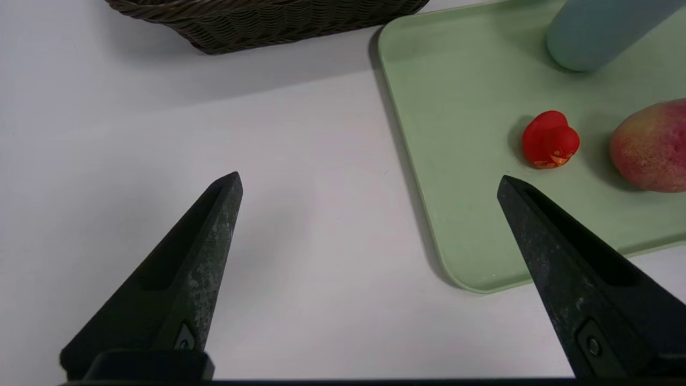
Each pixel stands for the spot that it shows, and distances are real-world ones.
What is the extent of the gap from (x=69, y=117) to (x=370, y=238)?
301 millimetres

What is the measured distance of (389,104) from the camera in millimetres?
329

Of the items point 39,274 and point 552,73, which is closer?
point 39,274

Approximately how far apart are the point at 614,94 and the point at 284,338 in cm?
38.3

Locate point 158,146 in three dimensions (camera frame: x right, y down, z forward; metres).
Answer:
(-0.168, -0.045, 0.313)

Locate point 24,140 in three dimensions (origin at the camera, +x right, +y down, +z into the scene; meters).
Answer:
(-0.290, -0.050, 0.312)

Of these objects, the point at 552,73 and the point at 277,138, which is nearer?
the point at 277,138

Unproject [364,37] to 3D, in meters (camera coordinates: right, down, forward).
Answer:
(0.022, -0.159, 0.348)

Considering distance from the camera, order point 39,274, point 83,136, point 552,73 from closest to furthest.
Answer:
point 39,274, point 83,136, point 552,73

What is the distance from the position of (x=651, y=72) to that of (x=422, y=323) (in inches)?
13.35

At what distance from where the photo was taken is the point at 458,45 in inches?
13.61

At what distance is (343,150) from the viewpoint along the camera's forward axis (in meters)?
0.315

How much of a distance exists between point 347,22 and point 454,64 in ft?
0.368

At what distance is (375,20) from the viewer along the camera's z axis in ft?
1.115

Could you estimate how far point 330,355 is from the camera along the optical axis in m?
0.270

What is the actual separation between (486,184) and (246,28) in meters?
0.251

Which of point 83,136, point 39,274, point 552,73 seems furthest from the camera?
point 552,73

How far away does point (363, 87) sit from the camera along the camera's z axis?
1.093 ft

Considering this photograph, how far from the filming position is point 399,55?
340mm

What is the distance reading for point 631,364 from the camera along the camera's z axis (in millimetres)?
67

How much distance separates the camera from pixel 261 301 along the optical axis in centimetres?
27.9

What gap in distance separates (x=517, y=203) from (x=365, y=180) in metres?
0.201

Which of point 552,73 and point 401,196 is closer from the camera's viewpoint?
point 401,196
